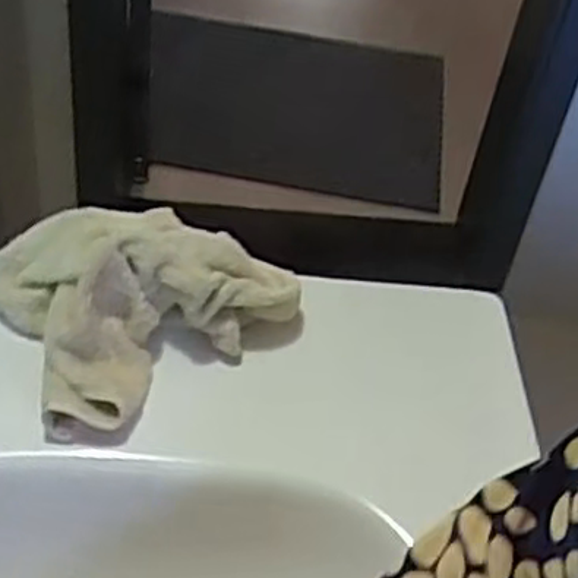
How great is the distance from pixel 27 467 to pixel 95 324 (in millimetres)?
83

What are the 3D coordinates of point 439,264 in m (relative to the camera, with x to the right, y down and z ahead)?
(0.298, -0.050, 1.893)

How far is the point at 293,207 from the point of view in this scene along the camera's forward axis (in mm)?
1829

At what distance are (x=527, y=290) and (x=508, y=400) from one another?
1.04 meters

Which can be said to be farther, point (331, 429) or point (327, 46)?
point (327, 46)

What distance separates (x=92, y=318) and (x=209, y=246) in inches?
3.07

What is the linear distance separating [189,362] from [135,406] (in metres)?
0.05

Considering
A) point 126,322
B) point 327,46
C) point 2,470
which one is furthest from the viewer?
point 327,46

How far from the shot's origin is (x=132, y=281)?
1.682 ft

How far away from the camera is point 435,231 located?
6.033 ft

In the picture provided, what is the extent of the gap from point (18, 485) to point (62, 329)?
0.08 meters

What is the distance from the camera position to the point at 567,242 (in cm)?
160.3

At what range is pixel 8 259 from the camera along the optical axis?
543 millimetres

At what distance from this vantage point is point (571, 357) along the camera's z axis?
165.9 centimetres

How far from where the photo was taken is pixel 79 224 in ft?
1.76

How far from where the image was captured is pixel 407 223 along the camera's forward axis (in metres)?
1.84

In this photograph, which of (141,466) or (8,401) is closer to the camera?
(141,466)

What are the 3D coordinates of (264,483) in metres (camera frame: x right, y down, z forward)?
(-0.013, 0.100, 0.491)

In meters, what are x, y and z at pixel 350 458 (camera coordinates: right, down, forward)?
(0.038, 0.104, 0.589)

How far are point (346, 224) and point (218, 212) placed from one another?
0.834 feet

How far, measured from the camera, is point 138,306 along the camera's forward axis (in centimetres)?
51.7

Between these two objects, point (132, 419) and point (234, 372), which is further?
point (234, 372)

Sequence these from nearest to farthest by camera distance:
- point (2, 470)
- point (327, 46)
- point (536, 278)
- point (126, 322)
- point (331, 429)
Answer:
point (2, 470) < point (126, 322) < point (331, 429) < point (536, 278) < point (327, 46)
